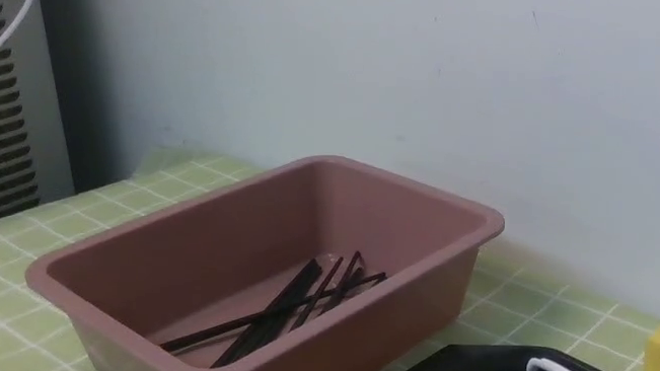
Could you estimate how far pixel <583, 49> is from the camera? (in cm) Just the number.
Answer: 67.8
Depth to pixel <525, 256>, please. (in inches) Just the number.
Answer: 31.2
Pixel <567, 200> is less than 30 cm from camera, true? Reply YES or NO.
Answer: NO
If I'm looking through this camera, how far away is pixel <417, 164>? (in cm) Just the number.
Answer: 85.3
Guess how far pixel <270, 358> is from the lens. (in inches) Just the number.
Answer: 20.9
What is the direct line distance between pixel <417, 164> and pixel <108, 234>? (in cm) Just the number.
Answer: 30.1
